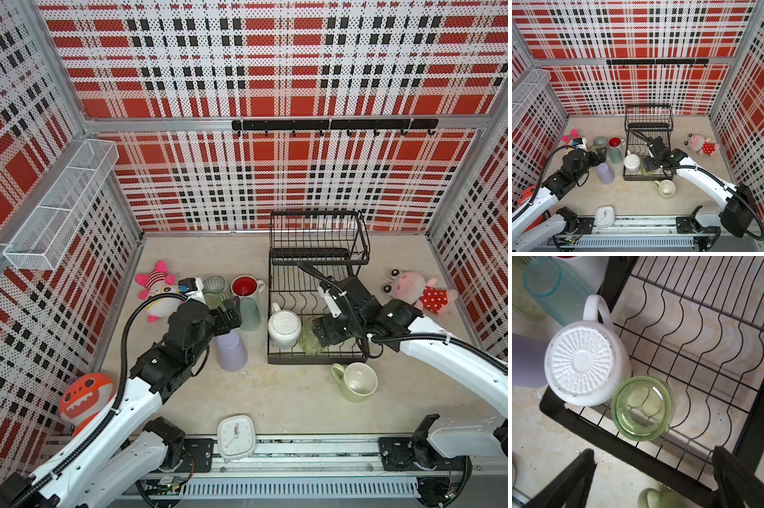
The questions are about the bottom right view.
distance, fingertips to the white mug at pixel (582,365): 11.9 centimeters.
